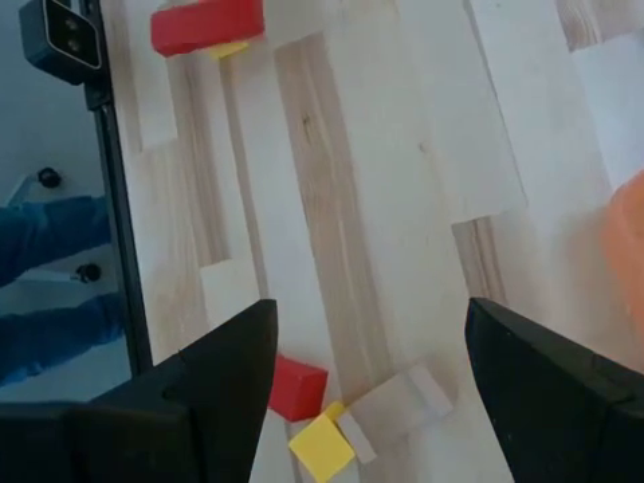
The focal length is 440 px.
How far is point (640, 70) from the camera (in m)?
0.236
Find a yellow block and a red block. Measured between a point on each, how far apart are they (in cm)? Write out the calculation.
Yellow block: at (319, 447), depth ≈ 25.1 cm
Red block: at (298, 377), depth ≈ 27.2 cm
Gap in the image plane ≈ 3.7 cm
Depth gap = 27.2 − 25.1 = 2.1 cm
Straight-line distance = √(gap in the image plane² + depth gap²) = √(3.7² + 2.1²) = 4.3 cm
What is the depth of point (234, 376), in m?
0.073
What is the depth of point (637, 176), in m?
0.234
